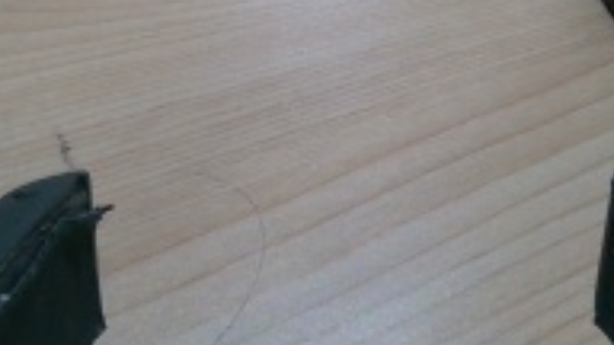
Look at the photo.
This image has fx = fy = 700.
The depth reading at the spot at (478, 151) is 21 cm.
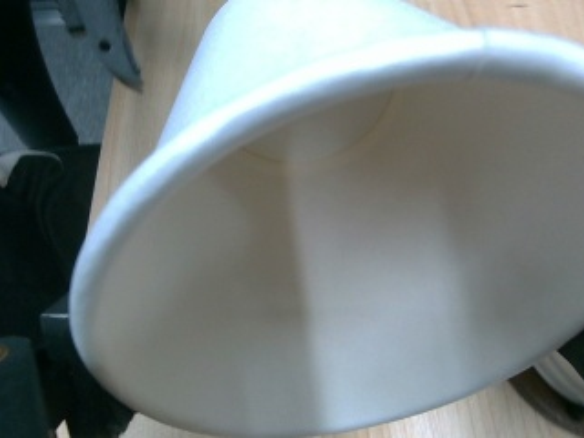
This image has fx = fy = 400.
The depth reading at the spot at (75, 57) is 111 cm.
